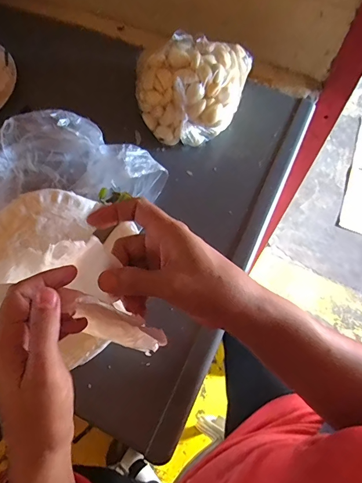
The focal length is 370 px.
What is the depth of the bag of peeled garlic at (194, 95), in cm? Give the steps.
Opposite edges: (135, 72), (250, 72)
Actual span ≈ 16.0 cm
Span in the image = 250 − 135 = 115 px
Depth = focal length × actual span / span in the image = 370 × 16.0 / 115 = 51.5 cm
